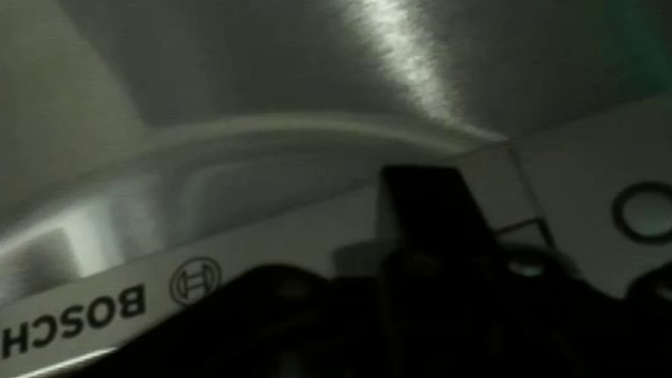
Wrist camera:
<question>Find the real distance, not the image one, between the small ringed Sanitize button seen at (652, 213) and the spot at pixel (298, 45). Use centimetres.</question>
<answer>11.4 centimeters</answer>
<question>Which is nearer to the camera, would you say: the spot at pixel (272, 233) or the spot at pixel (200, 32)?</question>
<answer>The spot at pixel (272, 233)</answer>
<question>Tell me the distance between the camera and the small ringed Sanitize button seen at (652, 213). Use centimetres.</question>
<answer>17.1 centimeters</answer>
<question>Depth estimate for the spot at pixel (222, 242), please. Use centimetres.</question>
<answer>19.2 centimeters</answer>
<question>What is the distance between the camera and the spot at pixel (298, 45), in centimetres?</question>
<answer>25.2 centimeters</answer>
